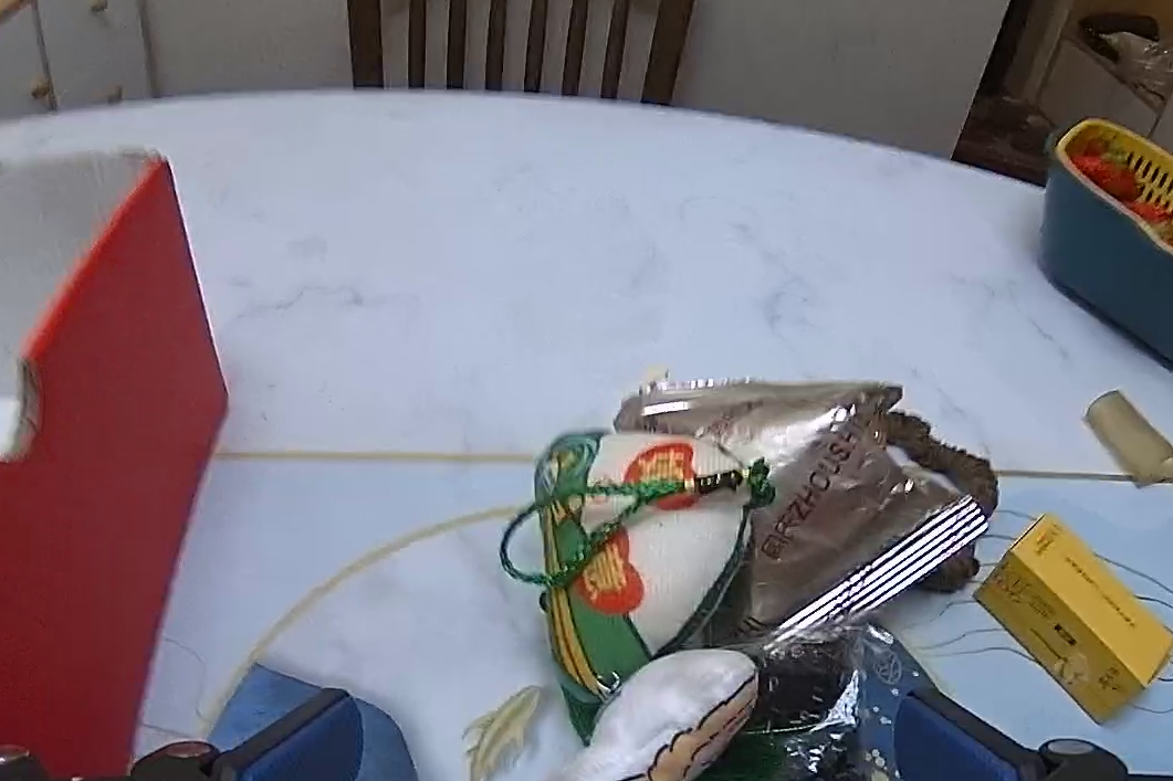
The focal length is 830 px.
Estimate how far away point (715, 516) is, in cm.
20.4
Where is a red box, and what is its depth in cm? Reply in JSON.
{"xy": [53, 526], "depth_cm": 16.5}
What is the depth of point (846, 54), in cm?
109.3
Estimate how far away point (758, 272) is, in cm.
39.0
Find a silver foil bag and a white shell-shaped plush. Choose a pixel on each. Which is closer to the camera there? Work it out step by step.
Silver foil bag: at (814, 489), depth ≈ 23.1 cm
White shell-shaped plush: at (650, 740), depth ≈ 16.8 cm
Depths: 16.8 < 23.1
Answer: white shell-shaped plush
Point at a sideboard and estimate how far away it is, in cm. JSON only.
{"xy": [7, 16], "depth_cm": 54.4}
